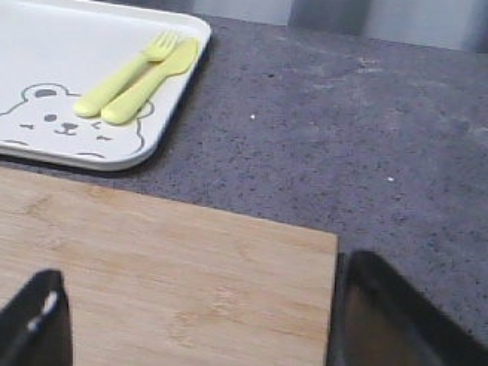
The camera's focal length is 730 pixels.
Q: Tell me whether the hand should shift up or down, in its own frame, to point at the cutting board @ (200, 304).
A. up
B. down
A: B
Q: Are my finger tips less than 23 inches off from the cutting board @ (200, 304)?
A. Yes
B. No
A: A
